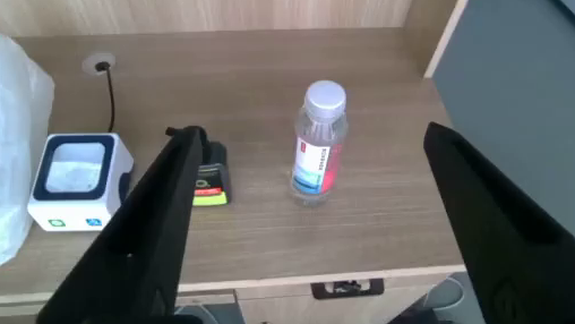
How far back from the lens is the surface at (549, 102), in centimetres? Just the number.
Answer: 177
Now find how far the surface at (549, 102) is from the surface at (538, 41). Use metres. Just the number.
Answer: 0.38
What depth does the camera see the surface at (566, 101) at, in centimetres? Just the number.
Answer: 179
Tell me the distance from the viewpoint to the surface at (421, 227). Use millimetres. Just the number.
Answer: 507
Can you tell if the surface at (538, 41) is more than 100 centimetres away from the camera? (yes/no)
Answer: yes
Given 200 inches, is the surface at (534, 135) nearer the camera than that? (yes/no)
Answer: yes
